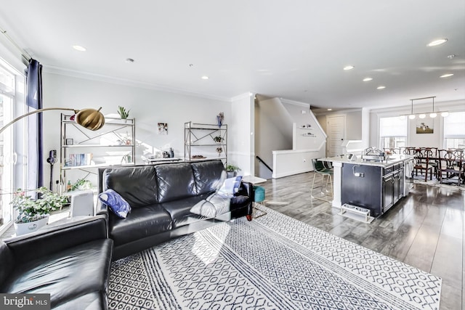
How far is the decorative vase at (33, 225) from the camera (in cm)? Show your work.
Edge pixels: (14, 229), (48, 221)
Real size ≈ 32.0 cm
Apparent size = √((48 − 14)² + (229 − 221)²) = 35 px
Focal length ≈ 200 px
Depth = focal length × real size / apparent size = 200 × 32.0 / 35 = 182.9 cm
